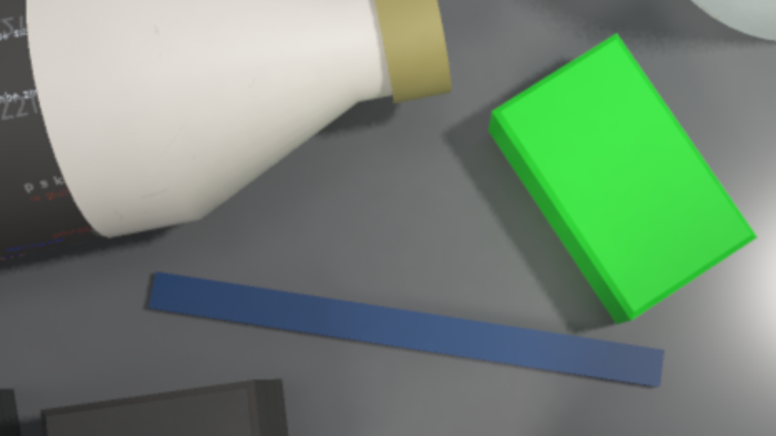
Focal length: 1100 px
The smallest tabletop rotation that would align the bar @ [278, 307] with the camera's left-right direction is 9°.
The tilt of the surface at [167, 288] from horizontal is 0°.
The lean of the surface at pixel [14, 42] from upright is 83°.
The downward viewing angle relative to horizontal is 82°.
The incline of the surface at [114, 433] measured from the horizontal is 0°.
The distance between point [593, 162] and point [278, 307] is 3.3 inches.
